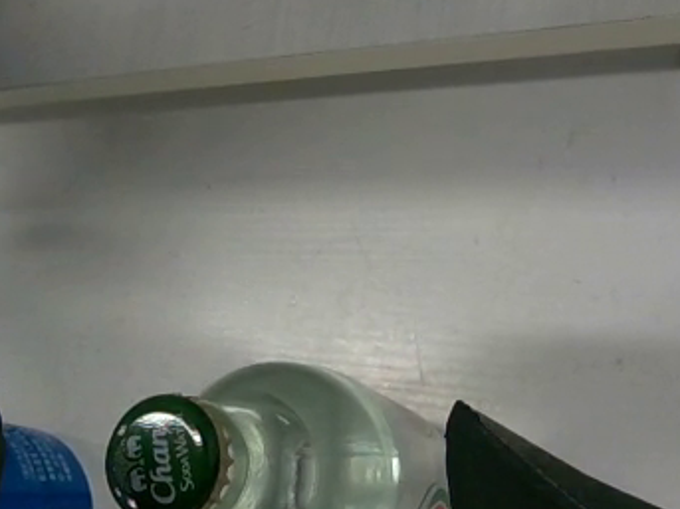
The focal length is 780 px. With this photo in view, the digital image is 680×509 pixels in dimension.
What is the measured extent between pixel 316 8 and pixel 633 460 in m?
0.20

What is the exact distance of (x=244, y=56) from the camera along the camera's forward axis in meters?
0.31

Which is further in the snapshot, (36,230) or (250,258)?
(36,230)

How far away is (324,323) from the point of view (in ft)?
1.09

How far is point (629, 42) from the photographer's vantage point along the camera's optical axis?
10.58 inches

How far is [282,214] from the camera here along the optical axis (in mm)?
355

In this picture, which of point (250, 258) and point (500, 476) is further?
point (250, 258)

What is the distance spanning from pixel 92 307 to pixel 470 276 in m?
0.18

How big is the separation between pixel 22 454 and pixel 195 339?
0.14m

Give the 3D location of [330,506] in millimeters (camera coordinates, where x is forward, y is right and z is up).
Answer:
(183, -2, -60)

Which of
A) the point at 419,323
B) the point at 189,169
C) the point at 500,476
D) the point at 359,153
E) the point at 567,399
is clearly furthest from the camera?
the point at 189,169

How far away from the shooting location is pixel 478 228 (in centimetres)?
32.3

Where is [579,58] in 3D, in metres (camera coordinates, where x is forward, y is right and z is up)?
(0.331, 0.094, 0.077)

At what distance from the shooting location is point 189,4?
325mm

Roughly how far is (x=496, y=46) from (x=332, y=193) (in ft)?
0.33

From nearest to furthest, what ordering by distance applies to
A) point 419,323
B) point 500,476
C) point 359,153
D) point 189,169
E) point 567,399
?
1. point 500,476
2. point 567,399
3. point 419,323
4. point 359,153
5. point 189,169

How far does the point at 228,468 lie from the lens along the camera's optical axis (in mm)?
153

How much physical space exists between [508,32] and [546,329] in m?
0.11

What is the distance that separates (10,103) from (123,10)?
7.5 cm

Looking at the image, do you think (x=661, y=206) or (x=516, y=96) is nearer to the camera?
(x=661, y=206)

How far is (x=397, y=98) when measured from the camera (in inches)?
13.93

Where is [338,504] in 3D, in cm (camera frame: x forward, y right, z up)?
(18.4, -0.1, -6.0)

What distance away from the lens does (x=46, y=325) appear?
15.04 inches
